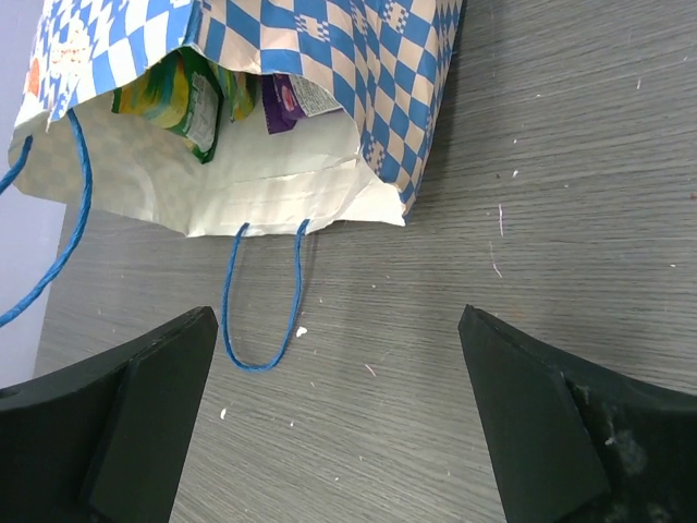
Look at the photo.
Query: What's nearer the camera in this picture, the green-yellow snack packet at column 185, row 100 or the bag at column 359, row 65?
Result: bag
Query: What's the camera depth reading for the spot at column 529, row 173 in centimeters? Digits only.
Result: 21.4
Query: Let me know the depth of the spot at column 144, row 218. I need it in centimeters. Digits only.
Result: 37.6
Query: Please report the distance between the lens and the spot at column 149, row 238. I need it in centimeters. Digits only.
Result: 47.9
Query: Tell me the distance from the viewpoint to the spot at column 53, row 157. I need it in centimeters. Digits only.
Result: 27.7
Query: What's the z-distance of the spot at column 354, row 250 from the camera in centimeters? Digits only.
Result: 28.0
Query: How much distance separates the camera from the spot at column 549, row 171 in centimeters? Digits only.
Result: 20.8
Query: What's the depth to the spot at column 672, row 132 in centimeters? Digits only.
Result: 17.8
